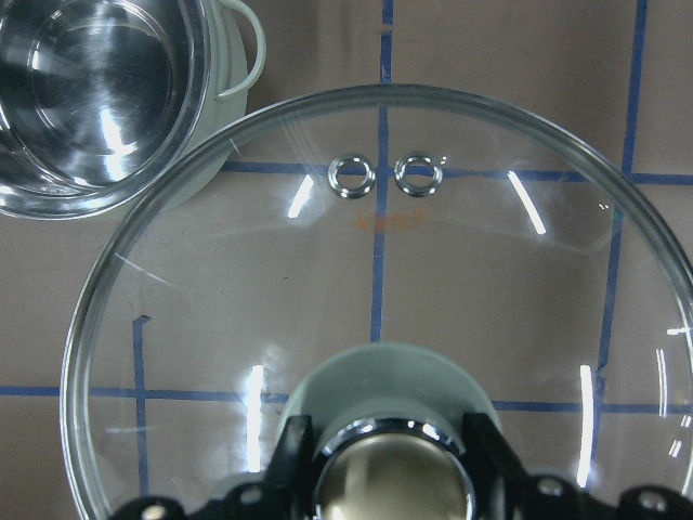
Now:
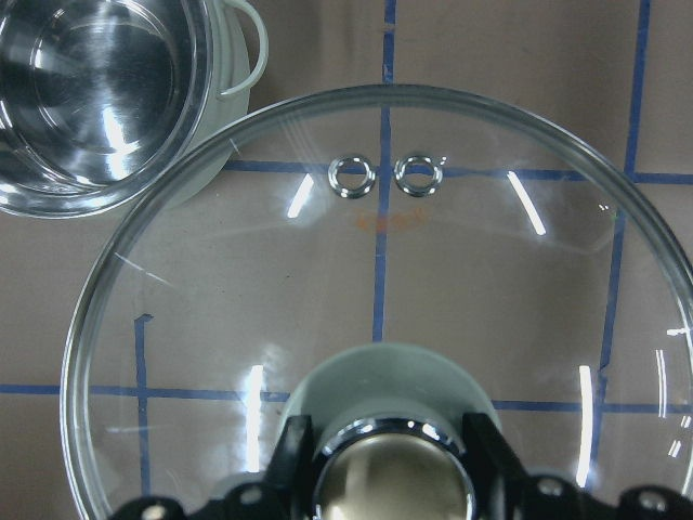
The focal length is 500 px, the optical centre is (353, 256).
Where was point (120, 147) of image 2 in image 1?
[118, 149]
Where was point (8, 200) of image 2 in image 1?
[5, 202]
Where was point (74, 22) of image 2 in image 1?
[71, 23]
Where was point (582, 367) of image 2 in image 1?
[582, 367]
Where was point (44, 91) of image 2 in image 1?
[42, 92]
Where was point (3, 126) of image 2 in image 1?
[1, 127]
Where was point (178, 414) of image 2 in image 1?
[176, 415]
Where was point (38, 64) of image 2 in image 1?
[35, 65]
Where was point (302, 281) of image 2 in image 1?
[301, 281]
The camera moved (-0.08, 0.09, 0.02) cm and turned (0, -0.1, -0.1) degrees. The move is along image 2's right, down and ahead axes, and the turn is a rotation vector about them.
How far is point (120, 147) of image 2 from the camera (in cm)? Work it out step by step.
Match in image 1: (118, 149)
Lens distortion: small
Without the rotation = (118, 149) rotated by (0, 0.1, 0.1) degrees = (119, 149)
Shift in y = 149 - 147 = 2 px, too small to triangulate
Estimated depth ≈ 44.6 cm
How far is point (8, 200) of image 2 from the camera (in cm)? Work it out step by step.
Match in image 1: (5, 202)
Lens distortion: small
Without the rotation = (5, 202) rotated by (0, 0.1, 0.1) degrees = (6, 201)
Shift in x = 6 - 8 = -2 px, too small to triangulate
Estimated depth ≈ 36.9 cm
